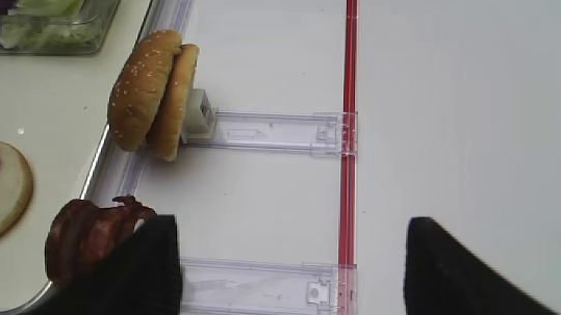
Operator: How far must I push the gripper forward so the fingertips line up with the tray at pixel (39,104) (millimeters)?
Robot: Approximately 269mm.
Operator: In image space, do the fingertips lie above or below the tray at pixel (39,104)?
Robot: In the 2D image, the fingertips are below the tray at pixel (39,104).
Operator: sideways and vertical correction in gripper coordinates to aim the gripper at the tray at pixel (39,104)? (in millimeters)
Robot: You'd move 193mm to the left and 62mm down.
